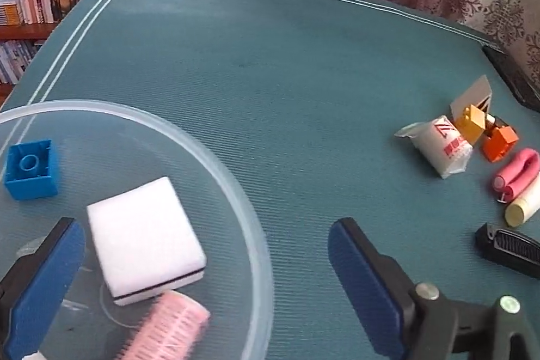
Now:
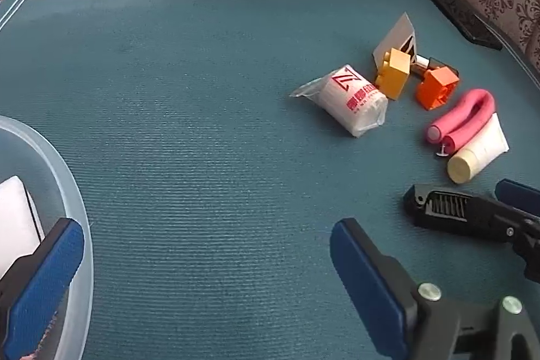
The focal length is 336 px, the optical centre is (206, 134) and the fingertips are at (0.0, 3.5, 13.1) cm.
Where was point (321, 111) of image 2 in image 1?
[416, 152]
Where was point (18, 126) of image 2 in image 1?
[158, 122]
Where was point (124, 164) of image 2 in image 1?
[260, 178]
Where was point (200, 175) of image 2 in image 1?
[328, 196]
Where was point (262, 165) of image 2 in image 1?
[374, 194]
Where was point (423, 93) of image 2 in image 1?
[489, 147]
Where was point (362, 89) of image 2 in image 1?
[456, 138]
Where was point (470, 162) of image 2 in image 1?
[524, 208]
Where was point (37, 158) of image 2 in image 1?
[181, 159]
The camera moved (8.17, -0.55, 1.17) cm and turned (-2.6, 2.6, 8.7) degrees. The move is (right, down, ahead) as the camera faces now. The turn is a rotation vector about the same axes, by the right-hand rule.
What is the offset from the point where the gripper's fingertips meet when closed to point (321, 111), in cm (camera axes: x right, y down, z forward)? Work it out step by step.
In image 1: (416, 152)
Lens distortion: too large to triangulate
Depth ≈ 25.0 cm
Right of the camera ≈ 8.9 cm
Down from the camera ≈ -1.7 cm
From the fingertips = (right, down, depth) − fingertips = (8.9, -1.7, 25.0) − (0.0, 3.5, 13.1) = (8.9, -5.2, 11.9) cm
Between the fingers? no
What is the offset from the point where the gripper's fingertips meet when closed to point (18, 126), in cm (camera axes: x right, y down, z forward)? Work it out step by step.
In image 1: (158, 122)
Lens distortion: too large to triangulate
Depth ≈ 18.9 cm
Right of the camera ≈ -11.9 cm
Down from the camera ≈ -0.5 cm
From the fingertips = (right, down, depth) − fingertips = (-11.9, -0.5, 18.9) − (0.0, 3.5, 13.1) = (-11.9, -4.0, 5.8) cm
Between the fingers? no
